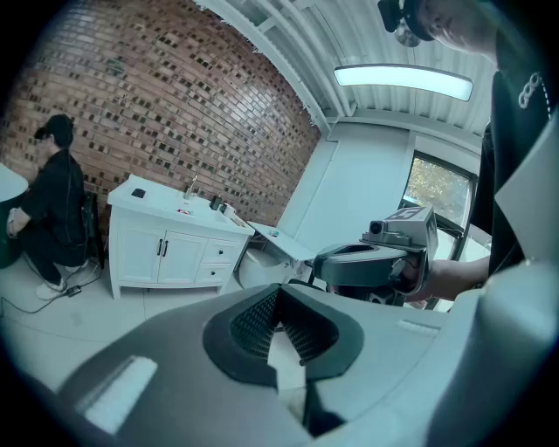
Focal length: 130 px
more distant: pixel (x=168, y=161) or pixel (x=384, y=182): Pixel (x=384, y=182)
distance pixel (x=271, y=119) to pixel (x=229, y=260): 1.6m
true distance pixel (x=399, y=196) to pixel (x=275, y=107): 1.7m
